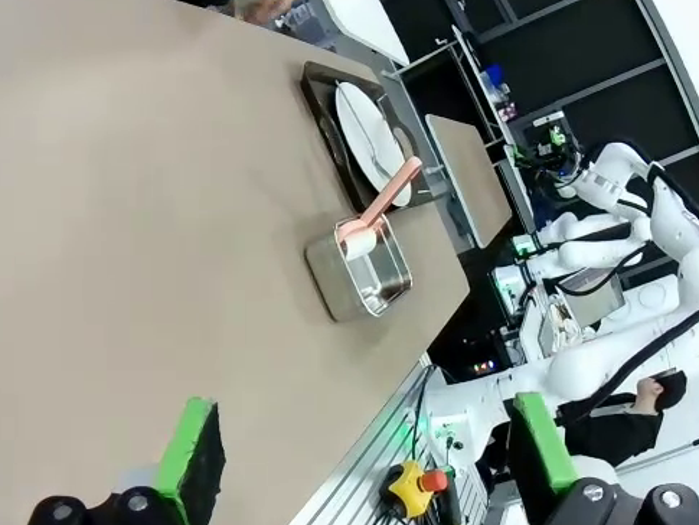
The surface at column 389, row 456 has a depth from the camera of 93 cm.
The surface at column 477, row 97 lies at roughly 394 cm from the camera.
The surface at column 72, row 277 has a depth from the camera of 35 cm.
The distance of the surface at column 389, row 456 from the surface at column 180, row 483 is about 89 cm.
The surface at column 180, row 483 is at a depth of 10 cm.
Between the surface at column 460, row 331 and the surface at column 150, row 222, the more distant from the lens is the surface at column 460, row 331.
